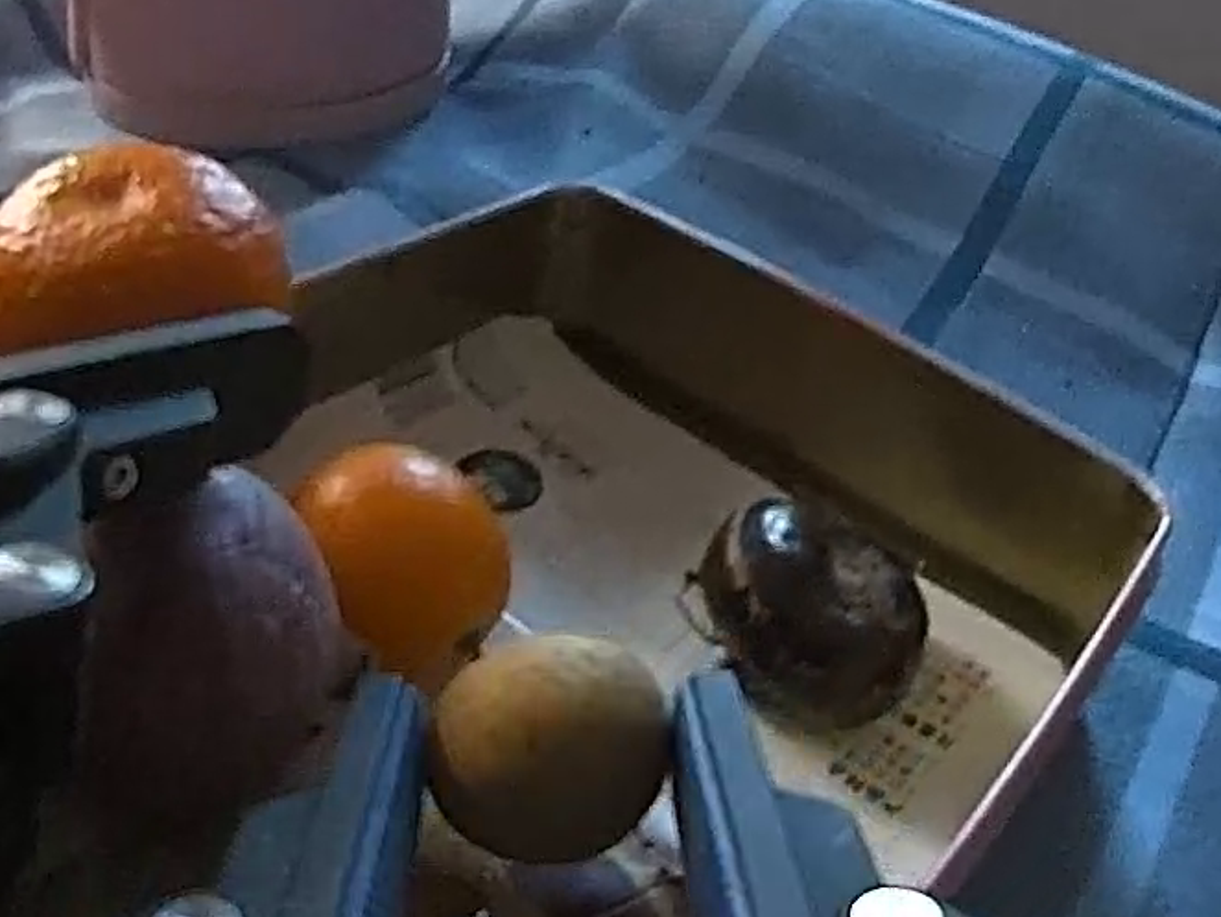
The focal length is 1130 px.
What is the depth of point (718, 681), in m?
0.12
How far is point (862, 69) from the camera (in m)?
0.36
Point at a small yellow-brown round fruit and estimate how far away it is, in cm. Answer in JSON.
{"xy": [552, 737], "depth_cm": 11.0}
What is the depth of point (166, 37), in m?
0.35
